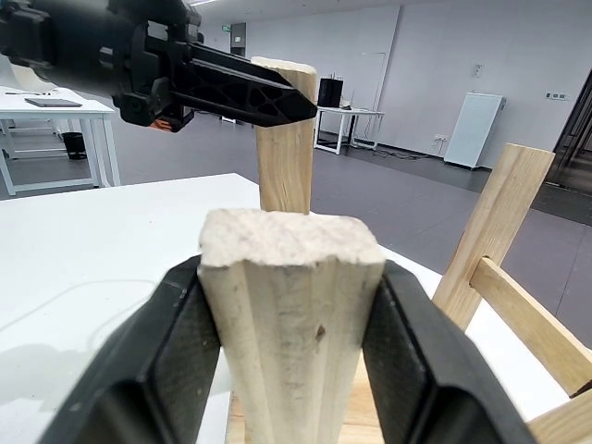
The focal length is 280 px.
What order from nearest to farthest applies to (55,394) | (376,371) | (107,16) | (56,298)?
(376,371)
(107,16)
(55,394)
(56,298)

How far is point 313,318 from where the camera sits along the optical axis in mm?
75

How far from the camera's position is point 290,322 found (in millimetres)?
75

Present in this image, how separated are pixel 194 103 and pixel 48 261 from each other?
1.303ft

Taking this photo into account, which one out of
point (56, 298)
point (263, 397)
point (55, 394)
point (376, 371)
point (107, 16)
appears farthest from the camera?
point (56, 298)

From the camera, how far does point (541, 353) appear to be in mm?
172

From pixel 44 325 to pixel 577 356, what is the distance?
45.2cm

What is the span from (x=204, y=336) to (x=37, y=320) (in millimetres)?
354

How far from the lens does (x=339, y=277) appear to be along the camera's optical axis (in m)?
0.070

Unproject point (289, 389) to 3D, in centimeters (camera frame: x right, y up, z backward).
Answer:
(-0.2, -5.0, -9.3)

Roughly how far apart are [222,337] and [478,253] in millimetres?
223

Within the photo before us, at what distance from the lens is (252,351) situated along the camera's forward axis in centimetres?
8.2

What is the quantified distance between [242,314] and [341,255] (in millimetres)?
30

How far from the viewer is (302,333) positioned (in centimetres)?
7.8

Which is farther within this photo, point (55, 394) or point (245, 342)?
point (55, 394)

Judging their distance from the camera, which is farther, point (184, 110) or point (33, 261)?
point (33, 261)

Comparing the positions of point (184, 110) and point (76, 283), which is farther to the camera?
point (76, 283)

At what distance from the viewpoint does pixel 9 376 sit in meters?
0.245

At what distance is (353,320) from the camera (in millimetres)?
78

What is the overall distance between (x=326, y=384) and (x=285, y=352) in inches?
0.91

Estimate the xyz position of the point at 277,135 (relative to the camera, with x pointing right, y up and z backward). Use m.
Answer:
(-0.011, 0.061, -0.169)

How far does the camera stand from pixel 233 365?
87 mm

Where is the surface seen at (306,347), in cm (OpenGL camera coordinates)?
(0.3, -3.2, -8.1)
